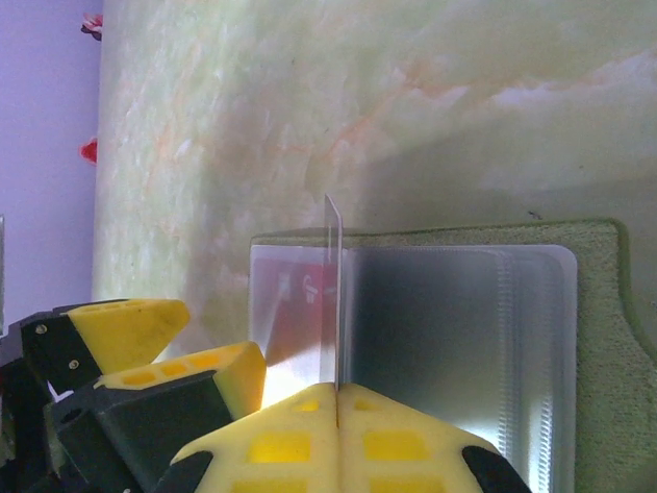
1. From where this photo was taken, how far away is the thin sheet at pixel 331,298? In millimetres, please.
149 millimetres
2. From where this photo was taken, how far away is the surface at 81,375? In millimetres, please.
219 millimetres
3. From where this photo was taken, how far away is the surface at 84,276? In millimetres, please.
586 millimetres
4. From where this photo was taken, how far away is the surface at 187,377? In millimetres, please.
138 millimetres
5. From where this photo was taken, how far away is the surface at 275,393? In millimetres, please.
182 millimetres
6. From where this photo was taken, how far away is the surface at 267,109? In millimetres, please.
195 millimetres
